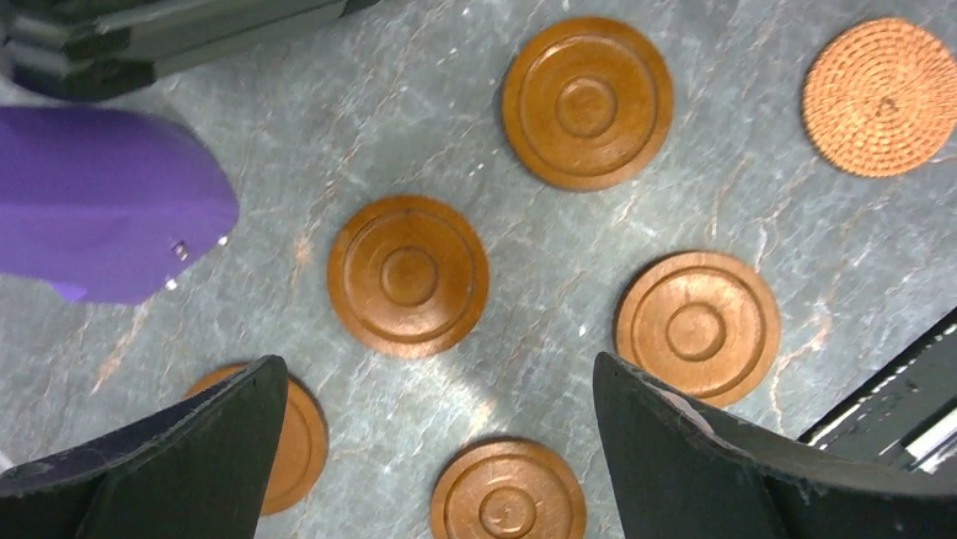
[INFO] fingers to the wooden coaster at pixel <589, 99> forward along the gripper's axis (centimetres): 23.7
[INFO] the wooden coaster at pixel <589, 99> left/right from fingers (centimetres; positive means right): 9.9
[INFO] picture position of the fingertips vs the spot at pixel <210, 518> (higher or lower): higher
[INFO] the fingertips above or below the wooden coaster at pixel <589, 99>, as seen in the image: below
